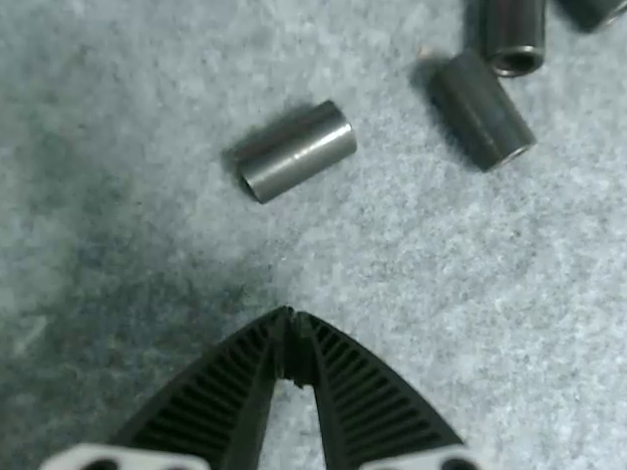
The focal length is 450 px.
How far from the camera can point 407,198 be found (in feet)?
0.457

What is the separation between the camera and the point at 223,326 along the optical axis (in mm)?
134

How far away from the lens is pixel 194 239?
13.7 centimetres

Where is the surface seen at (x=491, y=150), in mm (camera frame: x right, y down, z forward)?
(52, -25, 130)

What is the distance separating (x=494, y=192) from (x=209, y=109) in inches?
3.67

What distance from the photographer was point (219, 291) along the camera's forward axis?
135 millimetres

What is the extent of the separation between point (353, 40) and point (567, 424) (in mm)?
135

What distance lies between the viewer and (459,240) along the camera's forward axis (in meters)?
0.137

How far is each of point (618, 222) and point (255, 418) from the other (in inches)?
4.83

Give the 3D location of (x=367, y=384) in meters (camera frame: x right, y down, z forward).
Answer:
(0.011, 0.032, 0.095)

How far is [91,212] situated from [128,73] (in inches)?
1.80

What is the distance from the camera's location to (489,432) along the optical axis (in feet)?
0.424

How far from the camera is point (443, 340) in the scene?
133 millimetres

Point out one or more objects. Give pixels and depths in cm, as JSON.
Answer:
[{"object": "sleeve", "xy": [296, 148], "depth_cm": 12.7}]

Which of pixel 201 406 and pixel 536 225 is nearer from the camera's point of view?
pixel 201 406

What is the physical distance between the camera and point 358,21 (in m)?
0.147

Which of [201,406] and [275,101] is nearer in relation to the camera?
[201,406]

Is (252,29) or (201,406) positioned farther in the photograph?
(252,29)
